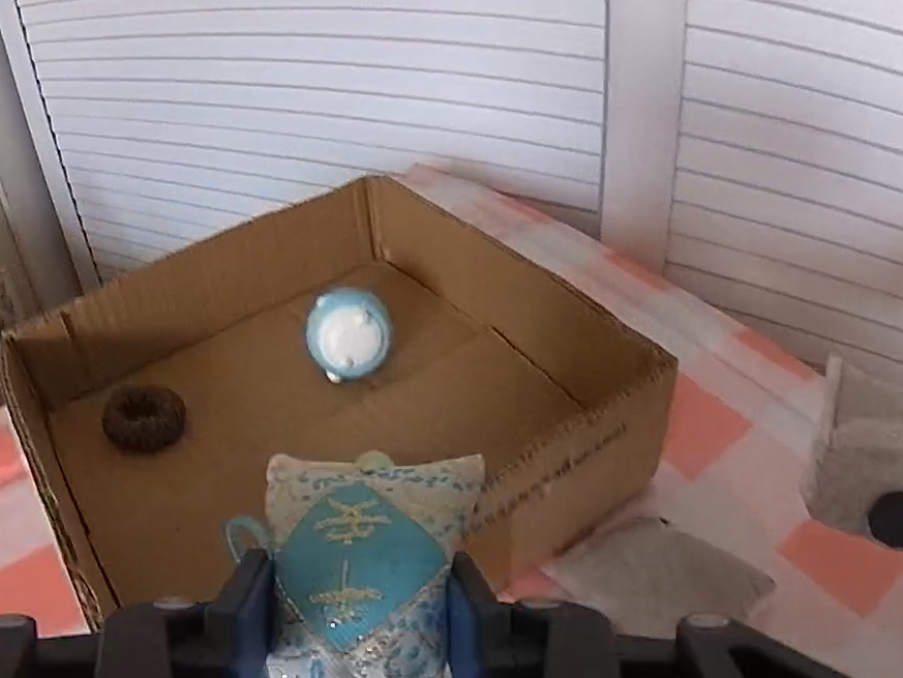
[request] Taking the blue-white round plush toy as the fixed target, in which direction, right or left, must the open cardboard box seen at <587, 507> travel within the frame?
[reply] left
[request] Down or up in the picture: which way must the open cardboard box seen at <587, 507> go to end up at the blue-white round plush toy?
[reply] up
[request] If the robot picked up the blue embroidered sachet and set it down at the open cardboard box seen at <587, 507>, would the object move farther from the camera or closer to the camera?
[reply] farther
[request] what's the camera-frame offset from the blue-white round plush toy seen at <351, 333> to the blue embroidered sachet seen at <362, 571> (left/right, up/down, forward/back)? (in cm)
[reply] 0.5 centimetres right, then 6.0 centimetres down, then 25.7 centimetres back
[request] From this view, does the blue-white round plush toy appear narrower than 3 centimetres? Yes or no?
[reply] no
